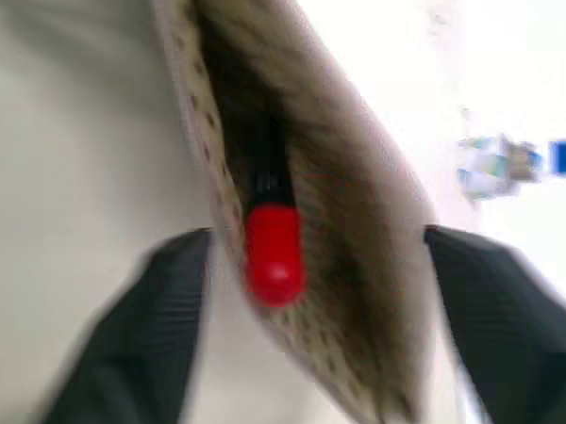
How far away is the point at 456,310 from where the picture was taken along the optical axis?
8.2 cm

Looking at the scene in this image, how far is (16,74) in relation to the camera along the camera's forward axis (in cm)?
12.3

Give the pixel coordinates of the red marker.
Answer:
(271, 237)

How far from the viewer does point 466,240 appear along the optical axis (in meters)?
0.09

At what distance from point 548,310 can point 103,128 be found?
15.0cm

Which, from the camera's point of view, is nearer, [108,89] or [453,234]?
[453,234]

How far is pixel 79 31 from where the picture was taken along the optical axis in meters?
0.14

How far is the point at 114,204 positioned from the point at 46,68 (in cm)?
5.3

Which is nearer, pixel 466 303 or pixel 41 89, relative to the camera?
pixel 466 303

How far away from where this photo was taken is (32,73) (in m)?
0.13

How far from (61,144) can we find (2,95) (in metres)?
0.02

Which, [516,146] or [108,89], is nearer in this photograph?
[108,89]

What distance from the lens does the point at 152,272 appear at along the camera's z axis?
0.07 meters

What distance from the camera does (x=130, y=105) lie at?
0.15 m

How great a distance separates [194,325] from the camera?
0.08 meters

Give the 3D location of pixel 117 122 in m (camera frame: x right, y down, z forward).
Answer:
(-0.067, -0.036, 0.149)

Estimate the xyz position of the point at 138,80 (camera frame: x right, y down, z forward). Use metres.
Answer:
(-0.061, -0.056, 0.157)
